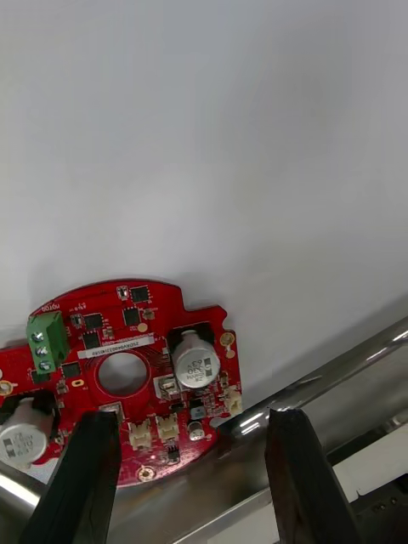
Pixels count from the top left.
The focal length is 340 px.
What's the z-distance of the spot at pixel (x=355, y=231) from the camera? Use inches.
5.1 inches
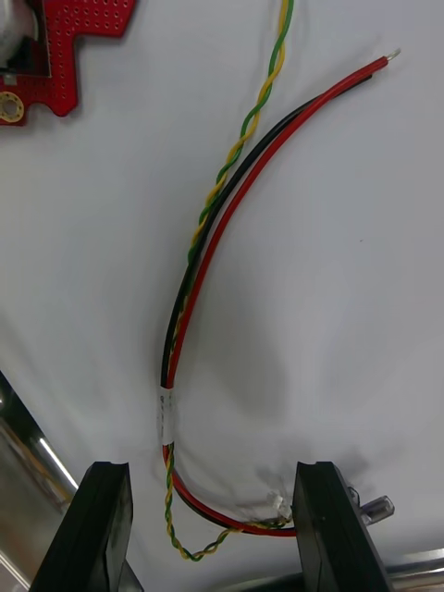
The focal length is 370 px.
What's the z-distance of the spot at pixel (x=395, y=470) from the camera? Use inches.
4.9 inches
